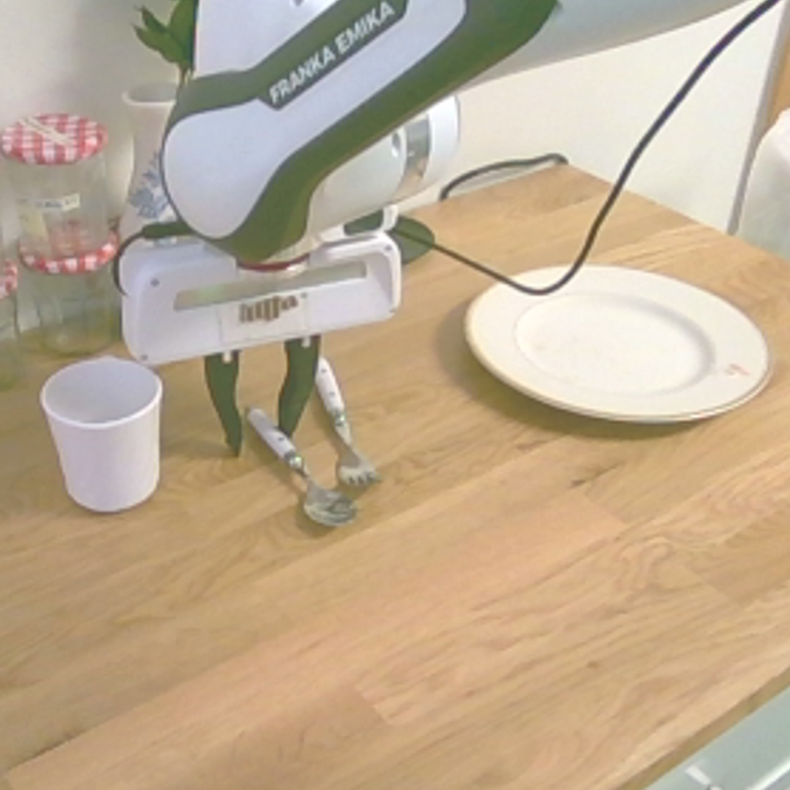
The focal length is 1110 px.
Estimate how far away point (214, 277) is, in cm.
74.0
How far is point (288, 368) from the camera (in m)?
0.824
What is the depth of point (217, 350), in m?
0.782
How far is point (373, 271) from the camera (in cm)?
78.3
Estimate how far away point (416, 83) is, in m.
0.477
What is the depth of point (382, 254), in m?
0.771
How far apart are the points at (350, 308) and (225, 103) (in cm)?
26.8
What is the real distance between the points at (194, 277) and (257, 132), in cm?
20.2
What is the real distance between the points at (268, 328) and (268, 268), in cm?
5.4
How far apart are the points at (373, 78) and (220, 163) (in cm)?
10.0
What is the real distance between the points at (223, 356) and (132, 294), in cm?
8.7
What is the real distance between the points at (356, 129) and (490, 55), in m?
0.072
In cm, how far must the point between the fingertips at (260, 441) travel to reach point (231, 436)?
3.5
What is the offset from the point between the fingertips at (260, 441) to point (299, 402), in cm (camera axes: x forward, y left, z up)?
-2.3, -3.0, 3.0
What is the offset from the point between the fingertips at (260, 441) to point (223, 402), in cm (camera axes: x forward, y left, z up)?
-4.8, 2.7, 2.8
